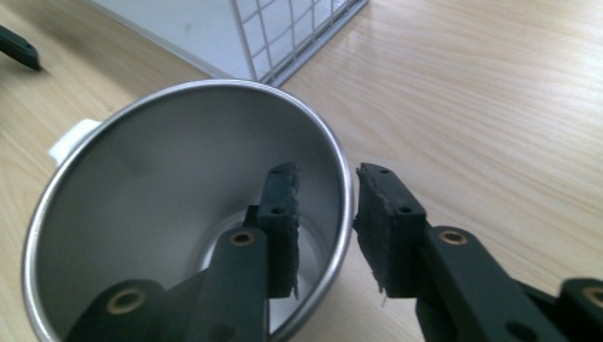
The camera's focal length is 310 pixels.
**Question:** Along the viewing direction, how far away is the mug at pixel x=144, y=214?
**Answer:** 127mm.

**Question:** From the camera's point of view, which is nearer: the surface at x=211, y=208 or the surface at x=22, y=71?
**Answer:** The surface at x=211, y=208.

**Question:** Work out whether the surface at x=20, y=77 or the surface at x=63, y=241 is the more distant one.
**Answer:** The surface at x=20, y=77.

